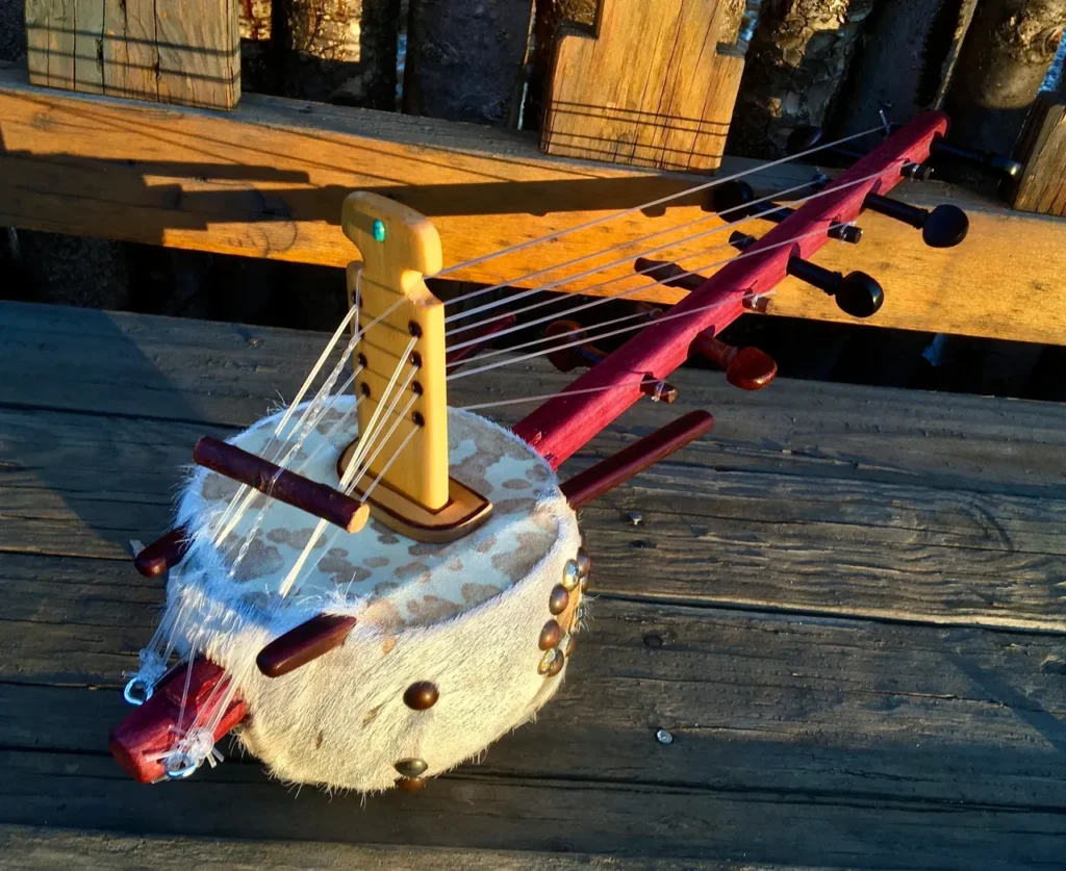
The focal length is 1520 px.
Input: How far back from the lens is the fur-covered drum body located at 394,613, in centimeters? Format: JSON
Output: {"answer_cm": 69.7}
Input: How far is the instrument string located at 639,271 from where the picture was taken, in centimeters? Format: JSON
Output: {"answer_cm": 88.5}
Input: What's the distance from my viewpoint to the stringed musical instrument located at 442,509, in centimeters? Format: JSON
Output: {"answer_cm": 74.4}
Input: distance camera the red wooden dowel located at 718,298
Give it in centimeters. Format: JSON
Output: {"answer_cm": 86.6}
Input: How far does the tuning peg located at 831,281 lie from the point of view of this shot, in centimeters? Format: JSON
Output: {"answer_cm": 84.3}
